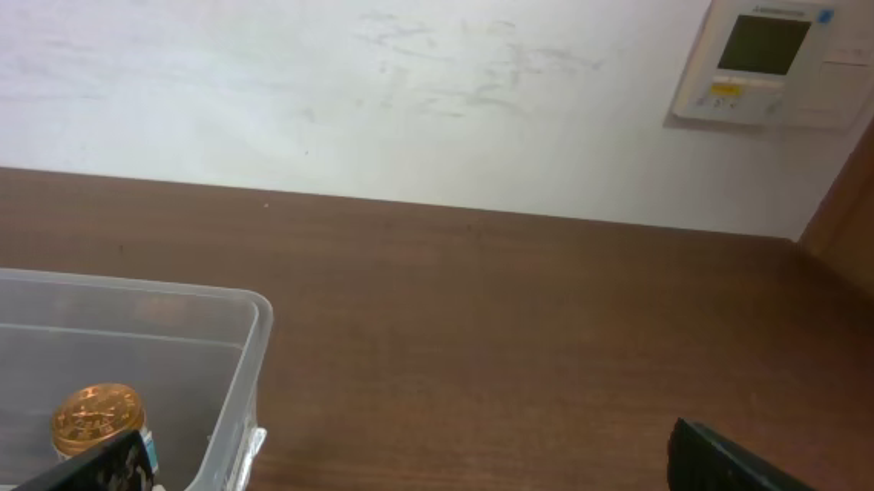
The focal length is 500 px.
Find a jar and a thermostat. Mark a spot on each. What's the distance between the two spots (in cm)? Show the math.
Jar: at (101, 411), depth ≈ 23.7 cm
Thermostat: at (762, 43), depth ≈ 51.7 cm
Gap across the image ≈ 61.4 cm
Depth gap = 51.7 − 23.7 = 28.0 cm
Total distance = √(gap across the image² + depth gap²) = √(61.4² + 28.0²) = 67.5 cm
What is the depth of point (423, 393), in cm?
35.1
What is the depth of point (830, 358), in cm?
43.9
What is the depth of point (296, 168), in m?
0.604
